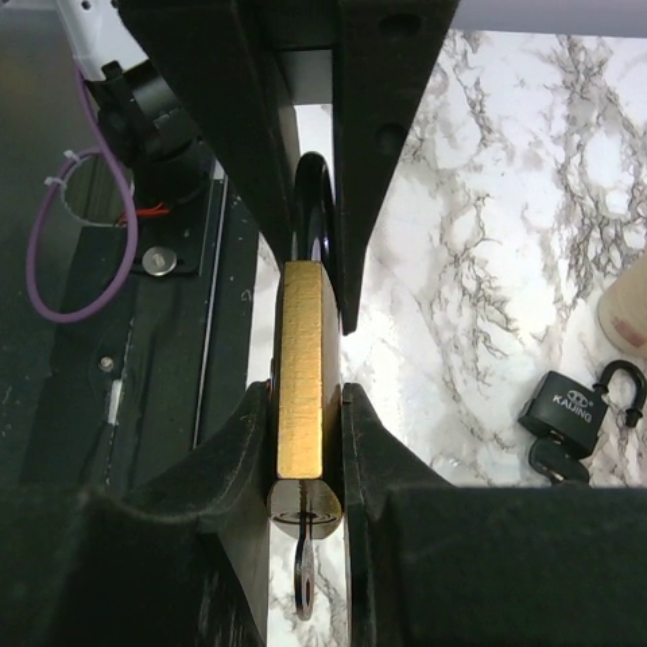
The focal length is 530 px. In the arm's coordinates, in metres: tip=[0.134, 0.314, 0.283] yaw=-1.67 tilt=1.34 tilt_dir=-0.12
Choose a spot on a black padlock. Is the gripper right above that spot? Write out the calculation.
Black padlock: pixel (568, 406)
Spot straight below the gripper: (310, 396)
Offset right in the picture: about 0.203 m
Offset up in the picture: about 0.074 m
Picture right, in the arm's axes = (cos(yaw), sin(yaw)) = (cos(-1.67), sin(-1.67)) = (-0.099, -0.995)
Picture up, in the arm's axes = (-sin(yaw), cos(yaw)) = (0.995, -0.099)
Move = offset right * picture right + offset up * picture up = 0.203 * (-0.099, -0.995) + 0.074 * (0.995, -0.099) = (0.054, -0.209) m
Goal = tip + move = (0.134, 0.314) + (0.054, -0.209) = (0.188, 0.105) m
Distance to move = sqrt(0.054^2 + (-0.209)^2) = 0.216 m
Lined up (within 0.02 m)? 0.216 >= 0.02, so no
